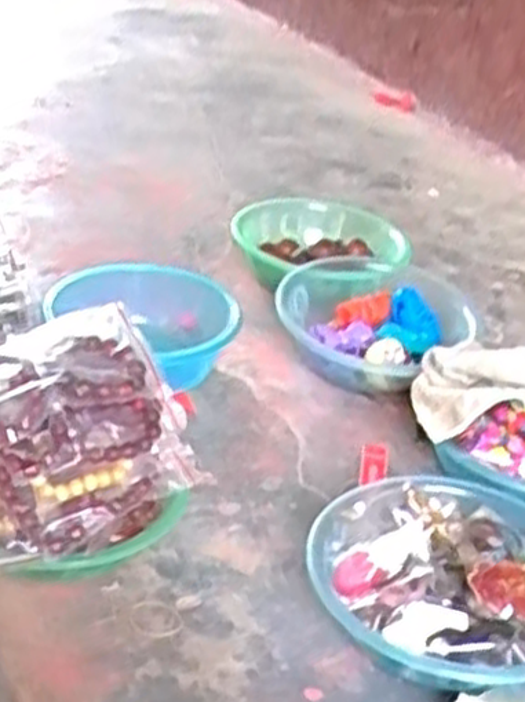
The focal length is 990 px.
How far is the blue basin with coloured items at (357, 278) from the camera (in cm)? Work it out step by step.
Endpoints: (275, 309), (477, 336)
Physical size: about 23.8 cm
Size in the image = sqrt((477 - 275)^2 + (336 - 309)^2) = 204 px
Distance from the camera = focal length * physical size / size in the image = 990 * 23.8 / 204 = 115.5 cm
